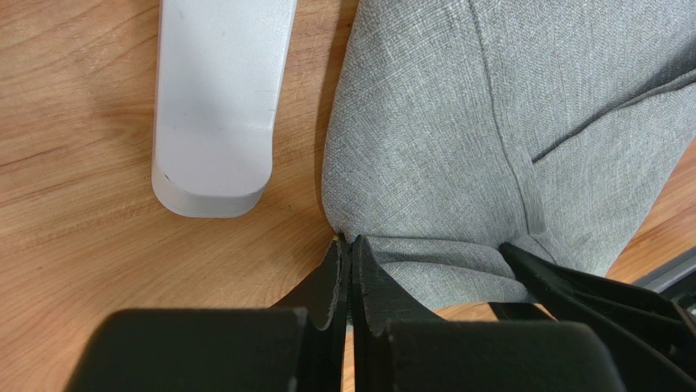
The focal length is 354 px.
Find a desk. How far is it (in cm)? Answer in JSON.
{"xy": [81, 204], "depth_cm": 10.4}
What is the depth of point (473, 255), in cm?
18.0
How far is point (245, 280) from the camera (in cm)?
14.2
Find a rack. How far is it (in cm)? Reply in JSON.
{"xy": [216, 97], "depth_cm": 8.6}
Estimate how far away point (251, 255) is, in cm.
13.8
